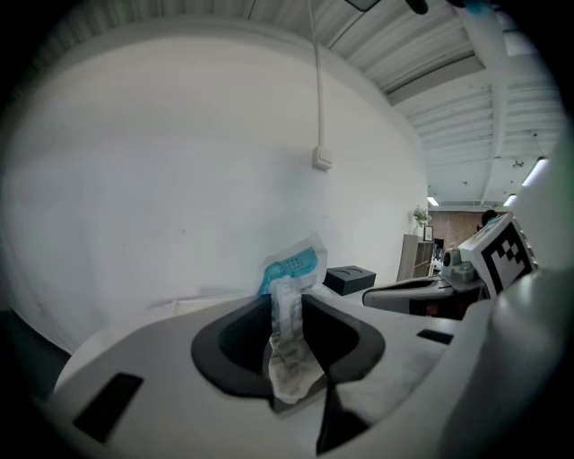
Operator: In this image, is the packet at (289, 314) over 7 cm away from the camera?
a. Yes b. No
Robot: a.
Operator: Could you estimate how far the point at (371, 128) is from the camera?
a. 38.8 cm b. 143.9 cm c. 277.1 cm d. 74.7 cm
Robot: d.
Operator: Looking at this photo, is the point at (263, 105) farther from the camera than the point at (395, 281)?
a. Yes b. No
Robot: b.
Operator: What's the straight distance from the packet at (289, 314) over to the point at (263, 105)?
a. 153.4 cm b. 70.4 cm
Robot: b.
